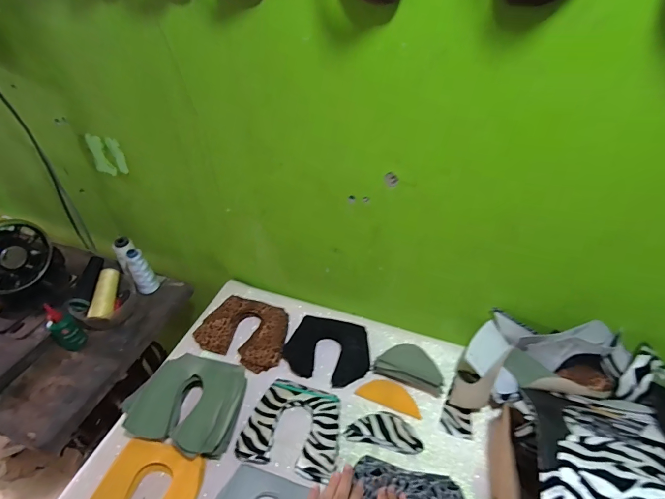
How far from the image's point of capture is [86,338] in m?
0.740

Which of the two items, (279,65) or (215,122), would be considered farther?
(215,122)

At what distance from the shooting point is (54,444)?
2.033 ft

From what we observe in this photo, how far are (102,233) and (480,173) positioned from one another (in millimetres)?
898

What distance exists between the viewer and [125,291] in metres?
0.796

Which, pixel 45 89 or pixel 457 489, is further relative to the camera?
pixel 45 89

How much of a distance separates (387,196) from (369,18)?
23.8cm

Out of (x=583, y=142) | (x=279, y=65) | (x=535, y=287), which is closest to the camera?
(x=583, y=142)

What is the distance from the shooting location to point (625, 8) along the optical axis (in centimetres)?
33.7

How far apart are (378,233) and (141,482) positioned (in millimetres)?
527

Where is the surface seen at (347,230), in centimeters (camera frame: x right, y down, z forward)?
(2.7, -3.4, 63.0)

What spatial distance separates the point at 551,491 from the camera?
41.3 centimetres

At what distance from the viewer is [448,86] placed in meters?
0.439

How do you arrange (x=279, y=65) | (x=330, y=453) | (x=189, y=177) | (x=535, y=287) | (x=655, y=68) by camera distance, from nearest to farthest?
1. (x=655, y=68)
2. (x=279, y=65)
3. (x=330, y=453)
4. (x=535, y=287)
5. (x=189, y=177)

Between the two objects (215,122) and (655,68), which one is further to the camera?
(215,122)

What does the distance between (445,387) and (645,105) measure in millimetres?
492

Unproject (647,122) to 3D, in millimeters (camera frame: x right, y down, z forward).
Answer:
(347, -140, 398)

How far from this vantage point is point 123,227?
0.900 metres

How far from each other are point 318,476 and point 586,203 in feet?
1.794

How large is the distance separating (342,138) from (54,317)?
0.622 meters

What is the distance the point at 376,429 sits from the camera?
1.931 feet

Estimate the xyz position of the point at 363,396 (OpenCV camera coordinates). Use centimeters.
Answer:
(5.5, 26.6, 65.2)

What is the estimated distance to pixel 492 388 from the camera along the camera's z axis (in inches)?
22.56
